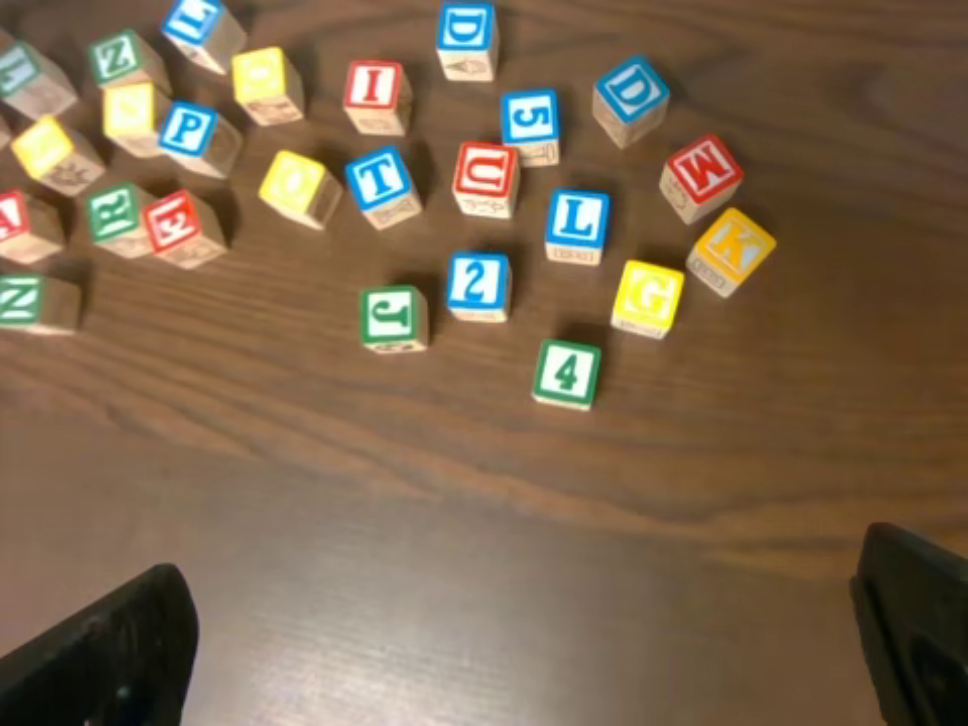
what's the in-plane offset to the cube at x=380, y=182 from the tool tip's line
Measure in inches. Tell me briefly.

2.7in left and 0.4in up should do it.

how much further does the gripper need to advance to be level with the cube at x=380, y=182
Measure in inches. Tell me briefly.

11.6in or so.

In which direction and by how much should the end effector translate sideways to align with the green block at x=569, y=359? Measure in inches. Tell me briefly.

Estimate: 1.3in right.

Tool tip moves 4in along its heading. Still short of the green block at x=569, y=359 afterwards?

Yes

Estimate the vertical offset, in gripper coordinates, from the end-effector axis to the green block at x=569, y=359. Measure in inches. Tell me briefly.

Move the gripper 2.6in down.

